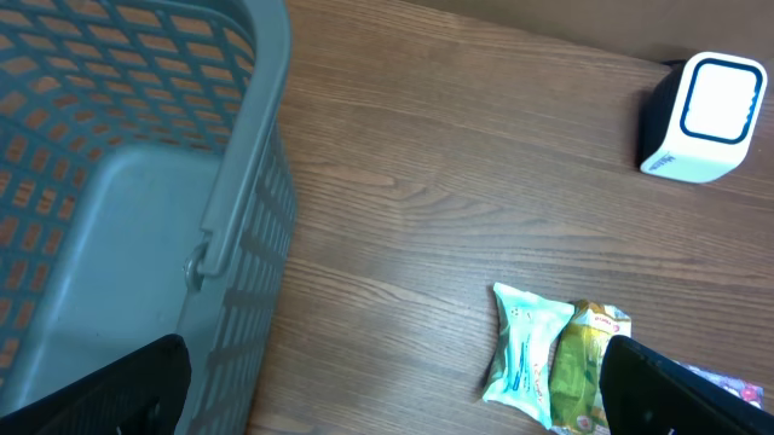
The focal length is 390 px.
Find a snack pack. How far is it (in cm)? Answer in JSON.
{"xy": [536, 315], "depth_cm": 41.5}
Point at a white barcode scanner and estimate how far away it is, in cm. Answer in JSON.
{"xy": [703, 108], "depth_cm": 42.6}
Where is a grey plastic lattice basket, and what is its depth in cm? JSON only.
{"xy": [149, 195], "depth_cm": 45.6}
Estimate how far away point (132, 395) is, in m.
0.075
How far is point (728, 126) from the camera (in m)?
0.425
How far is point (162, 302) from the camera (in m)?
0.427
